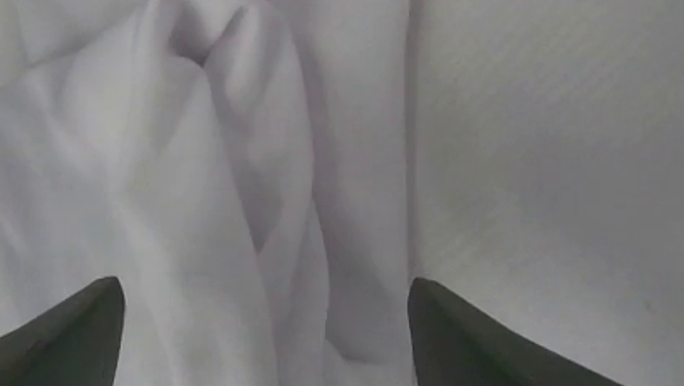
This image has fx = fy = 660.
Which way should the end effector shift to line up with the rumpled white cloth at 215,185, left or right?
Left
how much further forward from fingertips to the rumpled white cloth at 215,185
5 centimetres
